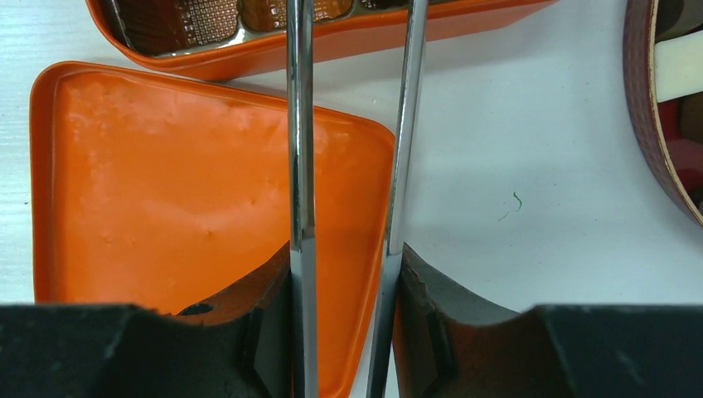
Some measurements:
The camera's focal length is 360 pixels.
Prompt: Please give distance of the point at (x=269, y=50) from the point at (x=29, y=220). Measure in mm. Number only.
Response: 178

Prompt: please estimate depth for the point at (x=336, y=237)
Measure in mm. Number only.
Response: 201

Prompt: How much is the distance from the point at (x=79, y=65) to the point at (x=336, y=237)? Measure in mm. Number only.
Response: 152

Prompt: Estimate the camera's range to the point at (x=223, y=93). Measure in mm. Number only.
Response: 180

Prompt: How far is the point at (x=223, y=93) to the point at (x=508, y=155)? Measure in mm. Number only.
Response: 153

